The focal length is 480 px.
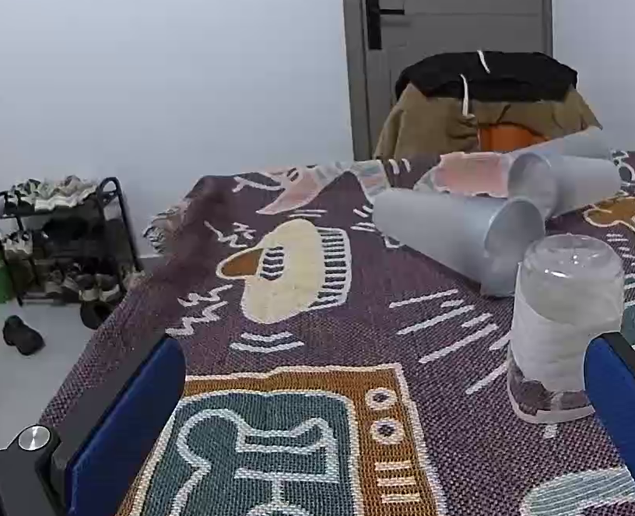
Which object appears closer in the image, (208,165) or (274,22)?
(274,22)

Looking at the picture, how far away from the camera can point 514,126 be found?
116.9 cm

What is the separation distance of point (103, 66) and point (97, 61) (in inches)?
1.29

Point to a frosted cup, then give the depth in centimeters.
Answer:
(460, 234), 39.1 centimeters

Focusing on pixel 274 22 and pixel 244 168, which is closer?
pixel 274 22

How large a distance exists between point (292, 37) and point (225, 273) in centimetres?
148.8

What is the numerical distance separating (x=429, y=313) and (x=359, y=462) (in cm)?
16.4

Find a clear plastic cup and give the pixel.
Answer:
[565,328]

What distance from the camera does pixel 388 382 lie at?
0.32 meters

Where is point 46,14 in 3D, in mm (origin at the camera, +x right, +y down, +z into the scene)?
(-1199, -967, 1609)

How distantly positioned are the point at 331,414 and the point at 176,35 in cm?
178.5

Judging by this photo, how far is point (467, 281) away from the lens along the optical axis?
425 mm

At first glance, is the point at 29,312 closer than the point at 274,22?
No

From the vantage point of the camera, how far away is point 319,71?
176.9 centimetres

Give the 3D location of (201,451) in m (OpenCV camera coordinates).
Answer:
(-0.073, 0.120, 0.275)

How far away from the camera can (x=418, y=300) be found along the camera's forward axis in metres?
0.41

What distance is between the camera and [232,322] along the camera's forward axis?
0.41 metres

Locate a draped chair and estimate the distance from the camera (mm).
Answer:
(487, 106), 1169 mm

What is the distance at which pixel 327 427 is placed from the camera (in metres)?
0.29

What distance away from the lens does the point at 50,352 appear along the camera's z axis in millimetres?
1631
